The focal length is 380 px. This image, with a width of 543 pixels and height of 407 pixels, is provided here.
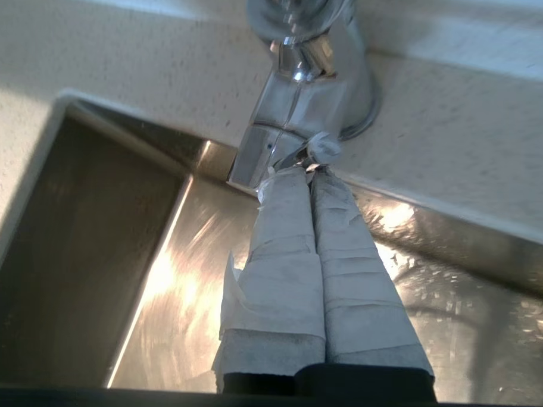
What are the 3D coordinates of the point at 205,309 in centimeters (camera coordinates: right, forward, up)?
(-8.8, 51.1, -14.0)

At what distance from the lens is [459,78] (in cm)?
24.4

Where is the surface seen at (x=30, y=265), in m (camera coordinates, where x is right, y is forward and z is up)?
(-0.236, 0.374, -0.060)

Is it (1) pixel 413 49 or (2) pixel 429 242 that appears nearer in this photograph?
(1) pixel 413 49

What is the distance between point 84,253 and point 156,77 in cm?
22.5

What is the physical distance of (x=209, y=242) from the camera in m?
0.53

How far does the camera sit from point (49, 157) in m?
0.36

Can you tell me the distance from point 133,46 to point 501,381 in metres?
0.48

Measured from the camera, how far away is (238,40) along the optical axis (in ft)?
1.00

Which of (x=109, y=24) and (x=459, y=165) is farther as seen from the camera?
(x=109, y=24)

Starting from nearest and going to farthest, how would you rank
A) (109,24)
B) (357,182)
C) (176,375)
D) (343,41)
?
(343,41), (357,182), (109,24), (176,375)

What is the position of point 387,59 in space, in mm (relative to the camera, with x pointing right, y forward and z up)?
(80, 262, 98)

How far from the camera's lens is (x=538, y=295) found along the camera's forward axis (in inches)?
14.81

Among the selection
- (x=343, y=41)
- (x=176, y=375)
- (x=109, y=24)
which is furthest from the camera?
(x=176, y=375)

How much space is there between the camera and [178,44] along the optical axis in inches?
12.72

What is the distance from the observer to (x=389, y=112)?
25.4 centimetres

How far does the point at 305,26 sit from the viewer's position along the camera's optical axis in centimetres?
17.2

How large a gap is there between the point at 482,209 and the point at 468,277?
221 mm

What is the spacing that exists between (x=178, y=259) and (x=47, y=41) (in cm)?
29.9

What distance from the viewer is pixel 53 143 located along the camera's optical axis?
0.36 metres

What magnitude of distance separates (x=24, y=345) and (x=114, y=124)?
24.9cm

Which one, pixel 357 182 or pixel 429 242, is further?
pixel 429 242

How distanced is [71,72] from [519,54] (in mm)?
359
